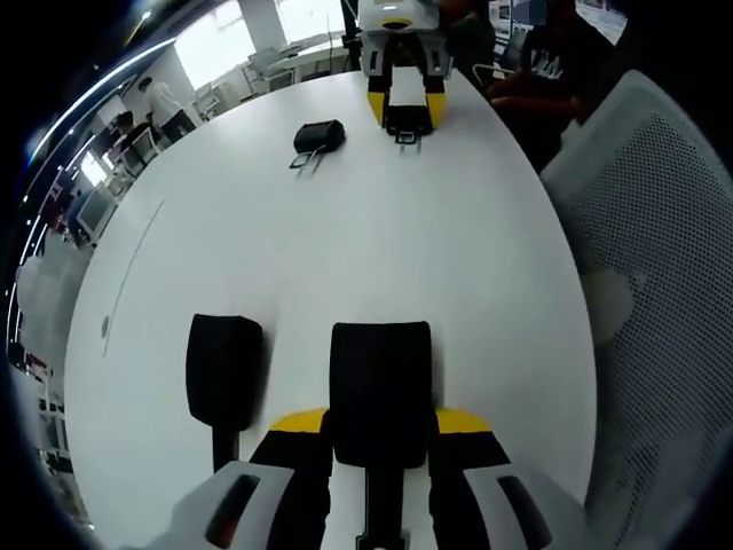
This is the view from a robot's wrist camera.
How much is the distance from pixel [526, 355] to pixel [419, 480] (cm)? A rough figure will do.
Approx. 9 centimeters.

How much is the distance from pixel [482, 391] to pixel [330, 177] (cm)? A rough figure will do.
Approx. 21 centimeters.

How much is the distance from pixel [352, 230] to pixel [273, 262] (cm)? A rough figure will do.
Approx. 6 centimeters.

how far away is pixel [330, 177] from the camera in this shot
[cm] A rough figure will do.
Approx. 20 centimeters.

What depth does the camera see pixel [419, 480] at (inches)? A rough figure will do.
Approx. 4 inches.

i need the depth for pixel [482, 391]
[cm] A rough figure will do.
Approx. 12 centimeters.

